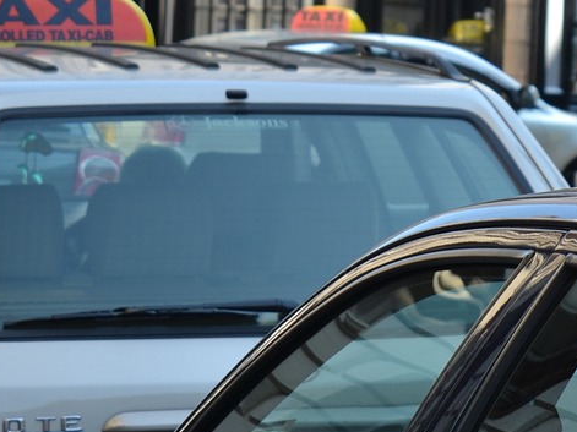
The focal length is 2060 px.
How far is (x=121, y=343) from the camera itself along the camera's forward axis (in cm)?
424

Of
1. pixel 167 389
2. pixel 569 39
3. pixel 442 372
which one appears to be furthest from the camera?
pixel 569 39

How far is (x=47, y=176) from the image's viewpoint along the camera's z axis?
177 inches

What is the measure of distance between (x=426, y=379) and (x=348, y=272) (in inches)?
9.1

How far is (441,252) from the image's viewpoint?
242 centimetres

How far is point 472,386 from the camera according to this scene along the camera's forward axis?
85.1 inches

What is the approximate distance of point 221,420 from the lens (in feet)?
9.40

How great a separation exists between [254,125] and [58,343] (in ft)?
2.51

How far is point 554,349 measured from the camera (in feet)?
6.96

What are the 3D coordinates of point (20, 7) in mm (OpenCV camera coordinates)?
(-1053, -820, 8212)

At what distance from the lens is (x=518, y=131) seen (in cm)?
492

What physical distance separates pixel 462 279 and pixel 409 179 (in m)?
2.36

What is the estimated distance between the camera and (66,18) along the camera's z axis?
8270 mm

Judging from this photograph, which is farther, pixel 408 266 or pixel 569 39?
pixel 569 39

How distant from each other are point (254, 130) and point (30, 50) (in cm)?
101

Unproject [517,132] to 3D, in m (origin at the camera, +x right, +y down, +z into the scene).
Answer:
(0.55, -0.20, 4.90)

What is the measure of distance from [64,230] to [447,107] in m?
0.98

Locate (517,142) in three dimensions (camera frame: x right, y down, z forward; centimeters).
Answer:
(54, -17, 487)

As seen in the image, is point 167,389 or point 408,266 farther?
point 167,389

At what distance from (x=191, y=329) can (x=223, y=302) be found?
0.13 m

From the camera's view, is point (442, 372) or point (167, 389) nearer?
point (442, 372)

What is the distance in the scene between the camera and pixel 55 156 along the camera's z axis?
4516 millimetres

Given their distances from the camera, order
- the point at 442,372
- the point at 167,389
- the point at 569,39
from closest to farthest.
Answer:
the point at 442,372 → the point at 167,389 → the point at 569,39
